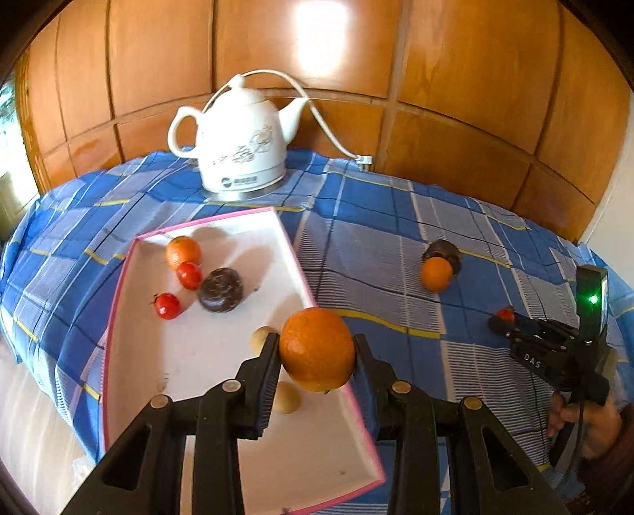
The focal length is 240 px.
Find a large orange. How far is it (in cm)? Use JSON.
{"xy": [316, 350], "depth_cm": 10.0}
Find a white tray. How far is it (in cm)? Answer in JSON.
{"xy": [119, 357], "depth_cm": 15.7}
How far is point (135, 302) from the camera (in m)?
0.207
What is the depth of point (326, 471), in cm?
12.7
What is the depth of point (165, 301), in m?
0.190
